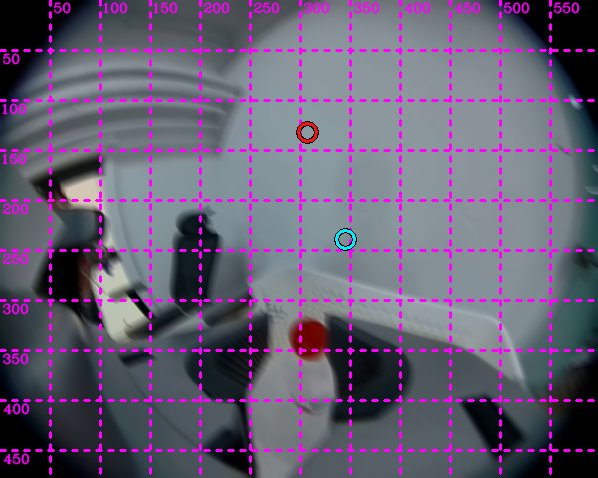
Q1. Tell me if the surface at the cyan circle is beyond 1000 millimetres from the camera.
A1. No.

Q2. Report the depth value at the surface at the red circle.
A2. The depth is 614 millimetres.

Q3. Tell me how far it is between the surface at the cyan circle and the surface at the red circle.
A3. I get 583 millimetres.

